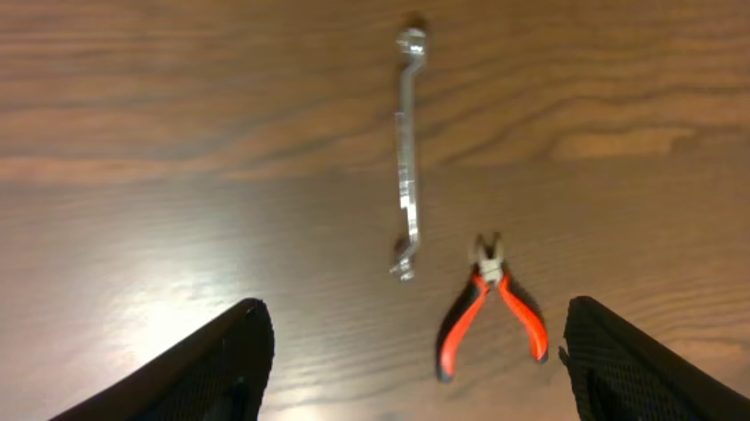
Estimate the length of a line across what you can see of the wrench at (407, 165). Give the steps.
True size ≈ 16.7 cm
Endpoints: (405, 280), (411, 28)
Apparent size = √((411 − 405)² + (280 − 28)²) = 252 px
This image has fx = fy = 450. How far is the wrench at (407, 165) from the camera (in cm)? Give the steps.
Distance from the camera = focal length × true size / apparent size = 450 × 16.7 / 252 = 29.8 cm
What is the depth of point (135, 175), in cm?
26.8
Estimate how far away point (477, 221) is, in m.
0.317
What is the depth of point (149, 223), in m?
0.274
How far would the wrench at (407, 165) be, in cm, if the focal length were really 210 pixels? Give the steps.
Distance from the camera = focal length × true size / apparent size = 210 × 16.7 / 252 = 13.9 cm
